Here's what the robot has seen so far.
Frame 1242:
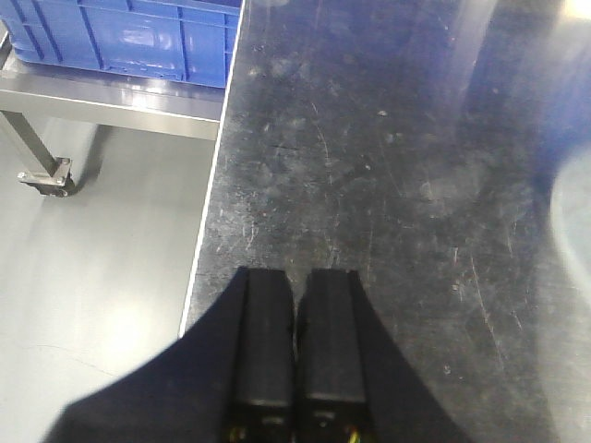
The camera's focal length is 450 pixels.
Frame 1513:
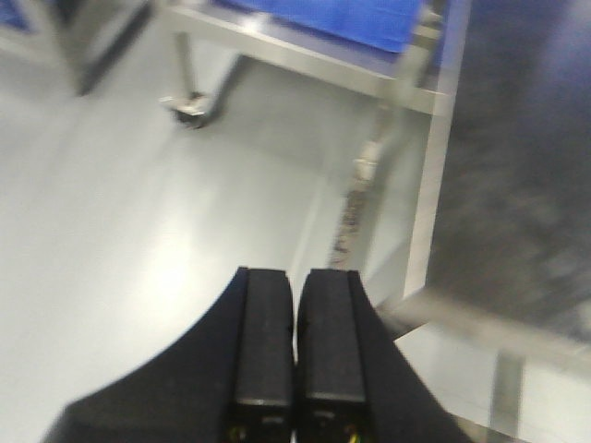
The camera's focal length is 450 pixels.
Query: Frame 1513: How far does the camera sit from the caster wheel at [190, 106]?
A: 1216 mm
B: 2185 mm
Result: A
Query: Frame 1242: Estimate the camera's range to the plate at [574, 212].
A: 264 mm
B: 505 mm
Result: A
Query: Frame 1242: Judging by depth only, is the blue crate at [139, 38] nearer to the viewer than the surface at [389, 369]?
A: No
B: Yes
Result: A
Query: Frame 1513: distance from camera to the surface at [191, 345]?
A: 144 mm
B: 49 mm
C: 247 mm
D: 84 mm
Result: D
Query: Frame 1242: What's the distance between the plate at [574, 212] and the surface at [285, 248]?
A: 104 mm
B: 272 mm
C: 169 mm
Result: C
